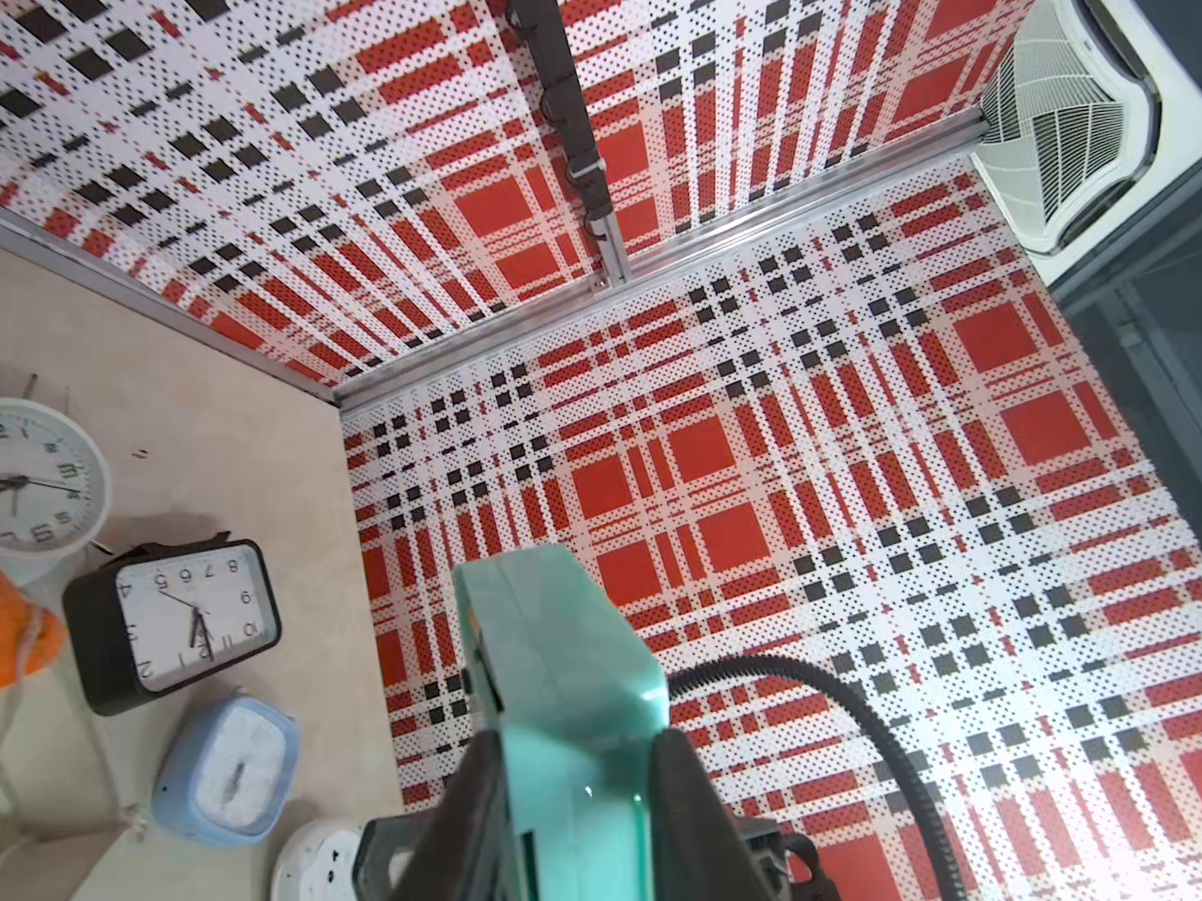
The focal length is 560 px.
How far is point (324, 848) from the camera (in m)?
0.484
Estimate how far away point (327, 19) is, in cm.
41.0
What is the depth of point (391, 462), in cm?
84.3
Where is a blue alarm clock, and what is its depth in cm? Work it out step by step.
Pixel: (228, 769)
Edge pixels: (171, 747), (286, 795)
Span in the image = √((286 − 171)² + (795 − 747)²) = 125 px
Physical span ≈ 9.8 cm
Distance from the camera = focal length × physical span / span in the image = 560 × 9.8 / 125 = 43.9 cm
